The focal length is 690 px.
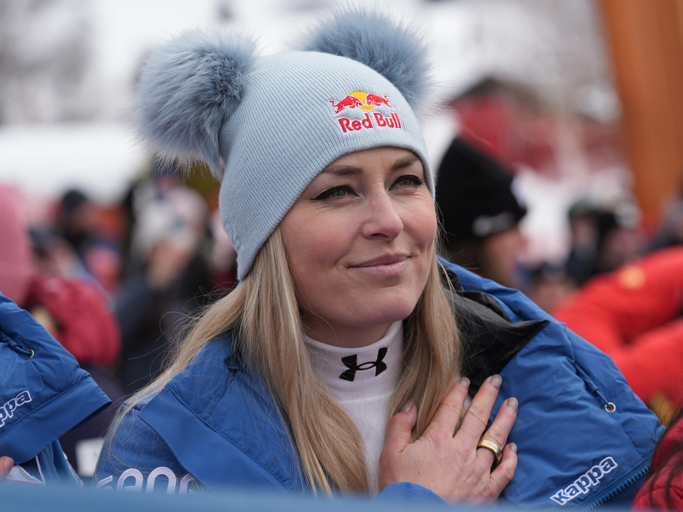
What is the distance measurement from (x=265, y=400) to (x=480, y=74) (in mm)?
13804

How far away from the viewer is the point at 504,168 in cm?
360

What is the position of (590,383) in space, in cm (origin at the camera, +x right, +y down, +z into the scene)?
(62, 32, 172)

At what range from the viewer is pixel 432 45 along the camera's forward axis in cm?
203

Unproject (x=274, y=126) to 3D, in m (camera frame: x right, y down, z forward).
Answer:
(-0.17, -0.32, 1.71)

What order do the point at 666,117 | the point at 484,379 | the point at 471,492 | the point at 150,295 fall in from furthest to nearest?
the point at 666,117, the point at 150,295, the point at 484,379, the point at 471,492

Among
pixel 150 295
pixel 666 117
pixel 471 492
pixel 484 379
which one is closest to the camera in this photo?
pixel 471 492

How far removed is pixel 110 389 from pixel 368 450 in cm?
120

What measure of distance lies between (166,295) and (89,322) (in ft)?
5.42

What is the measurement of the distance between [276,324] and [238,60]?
708mm

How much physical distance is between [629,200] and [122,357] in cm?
1116

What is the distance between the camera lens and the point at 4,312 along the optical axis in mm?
1651

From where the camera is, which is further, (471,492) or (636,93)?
(636,93)

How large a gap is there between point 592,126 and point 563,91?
993 millimetres

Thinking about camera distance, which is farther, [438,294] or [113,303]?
[113,303]

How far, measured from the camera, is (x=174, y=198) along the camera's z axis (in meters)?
6.64

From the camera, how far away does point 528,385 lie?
1.74 meters

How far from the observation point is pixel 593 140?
49.3 ft

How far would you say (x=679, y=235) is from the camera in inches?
185

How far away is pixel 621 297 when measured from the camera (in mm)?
3311

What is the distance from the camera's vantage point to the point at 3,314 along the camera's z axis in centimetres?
165

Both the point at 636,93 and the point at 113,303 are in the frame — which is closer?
the point at 113,303

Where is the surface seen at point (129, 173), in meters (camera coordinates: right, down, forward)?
(-3.11, -1.21, 10.18)
